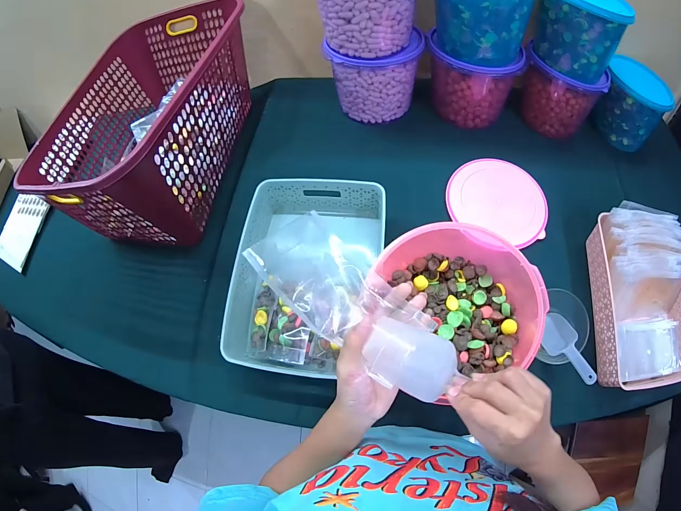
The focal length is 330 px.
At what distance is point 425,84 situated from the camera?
2.231ft

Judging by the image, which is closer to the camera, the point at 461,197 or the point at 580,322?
the point at 580,322

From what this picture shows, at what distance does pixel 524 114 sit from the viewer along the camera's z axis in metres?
0.628

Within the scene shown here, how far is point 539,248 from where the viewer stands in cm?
52.7

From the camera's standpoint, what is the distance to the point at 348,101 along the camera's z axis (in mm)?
661

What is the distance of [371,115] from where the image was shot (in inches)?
26.44

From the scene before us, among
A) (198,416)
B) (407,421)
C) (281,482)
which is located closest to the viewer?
(281,482)

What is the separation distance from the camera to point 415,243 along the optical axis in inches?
18.21

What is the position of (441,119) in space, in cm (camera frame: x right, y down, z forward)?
(22.0, -30.1, 67.1)

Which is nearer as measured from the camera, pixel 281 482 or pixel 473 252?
pixel 281 482

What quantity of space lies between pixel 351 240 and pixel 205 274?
288 mm

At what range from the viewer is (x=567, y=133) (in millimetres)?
599

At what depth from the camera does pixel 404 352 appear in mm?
255

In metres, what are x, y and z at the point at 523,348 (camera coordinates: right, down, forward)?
(0.218, 0.117, 0.349)

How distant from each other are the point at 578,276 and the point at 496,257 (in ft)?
0.707

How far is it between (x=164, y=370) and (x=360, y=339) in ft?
1.566

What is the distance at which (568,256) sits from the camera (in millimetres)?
506

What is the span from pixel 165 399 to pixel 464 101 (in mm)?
1418

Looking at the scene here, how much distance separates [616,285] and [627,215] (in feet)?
0.419

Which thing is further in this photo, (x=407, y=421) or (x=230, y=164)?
(x=230, y=164)

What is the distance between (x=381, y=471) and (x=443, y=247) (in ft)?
1.024

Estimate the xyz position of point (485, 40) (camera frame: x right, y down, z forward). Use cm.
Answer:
(24.5, -37.0, 44.7)

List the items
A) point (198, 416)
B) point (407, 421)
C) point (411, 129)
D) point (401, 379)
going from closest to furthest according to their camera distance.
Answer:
point (401, 379)
point (407, 421)
point (411, 129)
point (198, 416)
